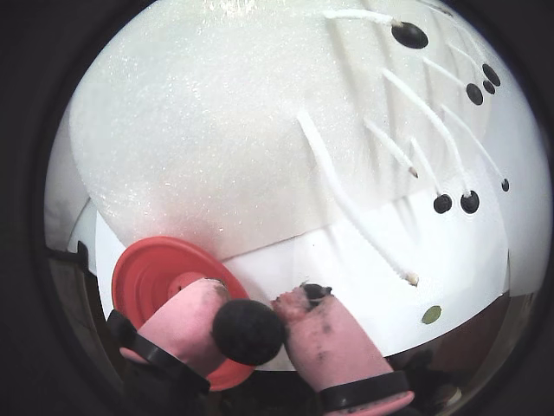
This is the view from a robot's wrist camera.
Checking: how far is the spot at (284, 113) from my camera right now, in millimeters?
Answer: 122mm
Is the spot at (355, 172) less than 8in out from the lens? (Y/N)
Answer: Y
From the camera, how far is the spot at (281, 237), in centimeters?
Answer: 12.7cm
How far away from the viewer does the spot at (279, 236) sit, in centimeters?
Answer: 12.7cm
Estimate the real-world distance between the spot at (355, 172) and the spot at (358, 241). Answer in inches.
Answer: 1.2in
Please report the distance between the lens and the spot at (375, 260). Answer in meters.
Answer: 0.130m
